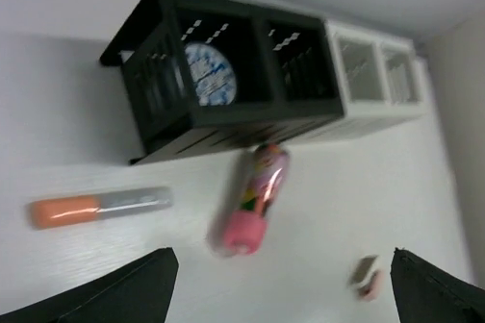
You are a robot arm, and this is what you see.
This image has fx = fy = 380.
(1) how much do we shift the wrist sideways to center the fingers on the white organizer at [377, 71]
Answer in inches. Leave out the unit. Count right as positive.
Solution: 4.3
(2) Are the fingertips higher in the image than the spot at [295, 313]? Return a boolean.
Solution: true
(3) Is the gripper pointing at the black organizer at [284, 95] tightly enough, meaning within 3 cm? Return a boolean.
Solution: false
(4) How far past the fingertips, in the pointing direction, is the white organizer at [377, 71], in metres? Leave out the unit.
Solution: 0.349
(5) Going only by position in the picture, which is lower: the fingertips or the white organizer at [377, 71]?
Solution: the fingertips
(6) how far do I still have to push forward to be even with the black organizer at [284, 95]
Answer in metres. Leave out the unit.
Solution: 0.221
